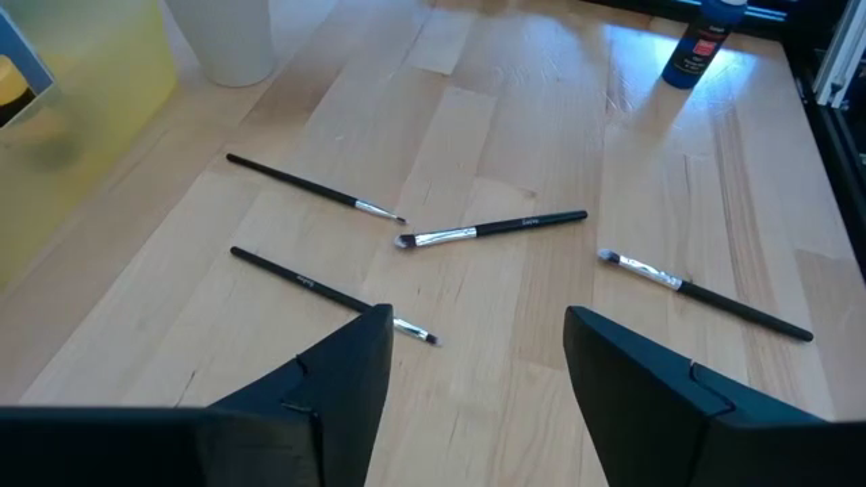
Input: How far in front of the end effector tip, along its axis, is the bottle seen at (x=708, y=31)? Give it in centimetres.
Output: roughly 31.4 centimeters
Input: How far left or right, up or down, and forward or back must the fingertips move to reach the thin dark-handled paintbrush seen at (x=260, y=168)? Give it in centimetres.
Output: 13.8 centimeters to the left, 0.2 centimeters up and 21.7 centimeters forward
Input: Please report the left/right offset of the bottle seen at (x=708, y=31) from the gripper. Give it in centimetres.
Output: 21.9 centimeters to the right
Input: Tell me whether the bottle seen at (x=708, y=31) is above or below the gripper axis in the wrist view, and how far. Give it in centimetres.
Output: 10.2 centimeters up
